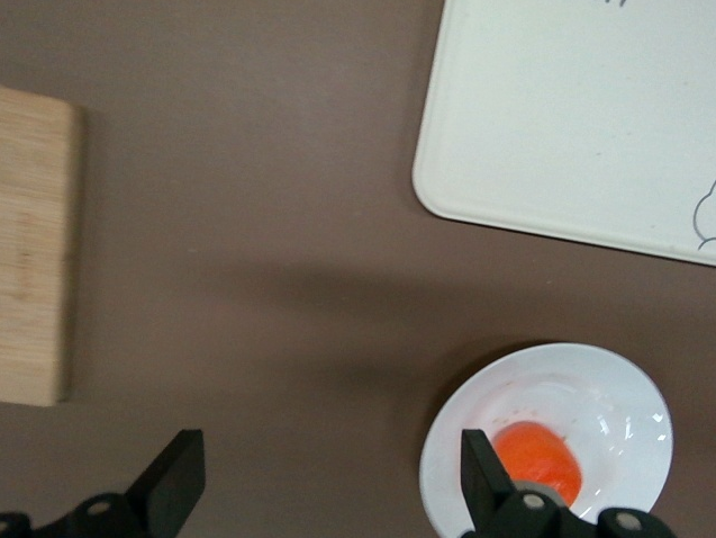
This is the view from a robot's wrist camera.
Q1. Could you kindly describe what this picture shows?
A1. A black two-fingered gripper is over a brown surface, with a rounded orange-red item in a white dish at the lower right, a light wooden board at the left and a white board or tray with line drawings at the upper right.

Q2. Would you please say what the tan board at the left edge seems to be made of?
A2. It seems to be made of wood or bamboo.

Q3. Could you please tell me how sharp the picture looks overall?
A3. The picture is a little soft and grainy, though the main objects are still clear.

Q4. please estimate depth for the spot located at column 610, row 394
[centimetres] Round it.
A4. Around 38 cm.

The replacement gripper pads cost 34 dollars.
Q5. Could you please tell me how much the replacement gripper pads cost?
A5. 34 dollars

